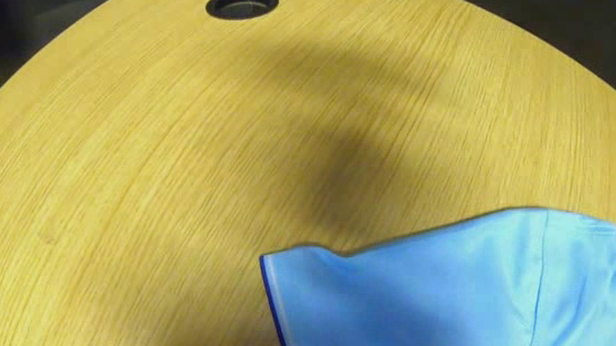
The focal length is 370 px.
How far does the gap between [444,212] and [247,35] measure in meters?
0.21

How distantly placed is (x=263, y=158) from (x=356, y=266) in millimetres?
89

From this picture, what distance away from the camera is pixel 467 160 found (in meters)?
0.23

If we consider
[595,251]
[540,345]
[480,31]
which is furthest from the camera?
[480,31]

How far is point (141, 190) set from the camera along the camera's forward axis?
0.20 metres

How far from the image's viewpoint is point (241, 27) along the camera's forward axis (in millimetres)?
280

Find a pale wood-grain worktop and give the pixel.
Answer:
(81, 231)

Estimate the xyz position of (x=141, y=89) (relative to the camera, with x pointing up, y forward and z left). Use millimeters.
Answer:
(76, 239, 117)

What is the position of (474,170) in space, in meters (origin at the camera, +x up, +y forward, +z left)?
(0.007, 0.222, -0.108)

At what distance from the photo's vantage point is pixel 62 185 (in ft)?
0.65

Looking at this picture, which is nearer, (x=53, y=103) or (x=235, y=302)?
(x=235, y=302)

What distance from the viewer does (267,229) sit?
0.19 metres

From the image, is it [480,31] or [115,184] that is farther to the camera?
[480,31]

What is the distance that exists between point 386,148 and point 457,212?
63 mm

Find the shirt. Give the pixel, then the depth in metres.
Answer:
(466, 334), 0.162 metres

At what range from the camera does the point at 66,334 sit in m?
0.15

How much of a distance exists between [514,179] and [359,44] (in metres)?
0.16

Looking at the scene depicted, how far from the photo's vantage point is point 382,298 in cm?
17.1

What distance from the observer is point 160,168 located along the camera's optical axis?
20.7cm
